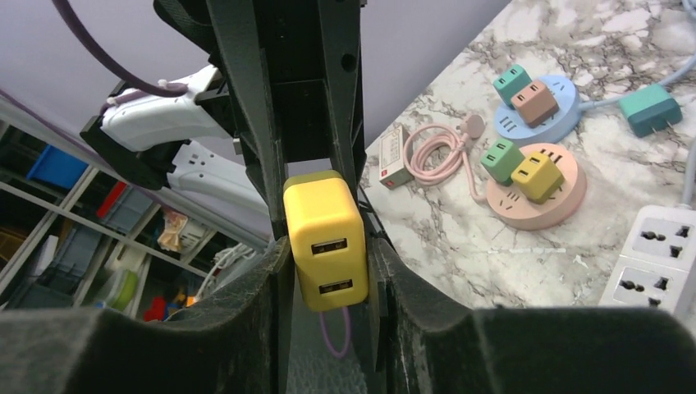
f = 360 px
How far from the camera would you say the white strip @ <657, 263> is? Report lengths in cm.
29.8 cm.
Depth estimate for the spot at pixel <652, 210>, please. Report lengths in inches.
It's about 12.6 in away.
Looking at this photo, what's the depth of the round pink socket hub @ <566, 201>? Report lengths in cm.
It's about 38.7 cm away.
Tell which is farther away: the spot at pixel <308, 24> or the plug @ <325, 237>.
The spot at pixel <308, 24> is farther.
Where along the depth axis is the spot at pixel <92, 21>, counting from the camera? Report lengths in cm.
About 58.0 cm.
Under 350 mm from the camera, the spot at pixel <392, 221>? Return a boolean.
false
